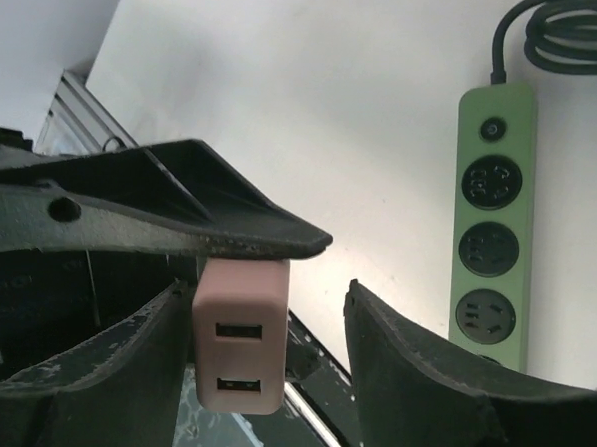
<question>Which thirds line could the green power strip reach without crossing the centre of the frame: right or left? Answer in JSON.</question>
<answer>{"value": "right"}</answer>
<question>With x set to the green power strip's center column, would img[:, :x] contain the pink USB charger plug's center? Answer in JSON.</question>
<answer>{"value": "yes"}</answer>
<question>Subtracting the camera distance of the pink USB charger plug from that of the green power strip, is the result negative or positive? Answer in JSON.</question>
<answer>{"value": "positive"}</answer>
